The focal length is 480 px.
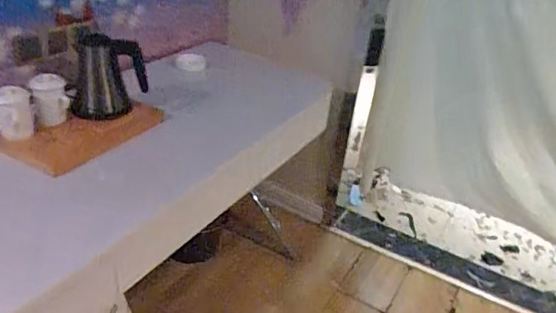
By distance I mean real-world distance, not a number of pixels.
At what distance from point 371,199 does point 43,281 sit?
5.489 ft

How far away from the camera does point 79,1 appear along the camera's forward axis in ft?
4.657

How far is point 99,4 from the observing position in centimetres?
139.2

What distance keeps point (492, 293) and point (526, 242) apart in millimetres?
408

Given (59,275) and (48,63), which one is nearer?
(59,275)

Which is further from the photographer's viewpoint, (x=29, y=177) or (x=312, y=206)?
(x=312, y=206)

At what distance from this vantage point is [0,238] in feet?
3.686

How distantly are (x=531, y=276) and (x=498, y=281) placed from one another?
0.176 m

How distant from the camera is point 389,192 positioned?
2478 millimetres

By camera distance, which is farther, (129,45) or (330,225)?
(330,225)

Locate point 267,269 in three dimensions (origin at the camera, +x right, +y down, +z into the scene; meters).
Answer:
(-0.044, 0.493, 2.107)

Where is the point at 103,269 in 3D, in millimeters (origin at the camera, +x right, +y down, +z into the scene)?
(-449, 292, 1239)

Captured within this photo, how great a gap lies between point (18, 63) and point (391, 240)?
1.747m

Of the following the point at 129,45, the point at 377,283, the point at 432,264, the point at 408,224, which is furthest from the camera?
the point at 408,224

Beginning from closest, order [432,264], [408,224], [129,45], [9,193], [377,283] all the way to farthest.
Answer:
[9,193] → [129,45] → [377,283] → [432,264] → [408,224]

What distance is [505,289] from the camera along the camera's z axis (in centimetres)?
203.7

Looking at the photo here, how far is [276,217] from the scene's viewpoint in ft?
7.486

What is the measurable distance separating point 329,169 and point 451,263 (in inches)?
26.84

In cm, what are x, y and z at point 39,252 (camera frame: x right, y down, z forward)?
(-57.5, 23.2, 116.2)

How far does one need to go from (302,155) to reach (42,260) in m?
1.233

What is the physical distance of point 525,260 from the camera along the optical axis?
2.230 m

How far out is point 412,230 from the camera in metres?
2.361

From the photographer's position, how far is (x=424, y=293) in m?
1.924
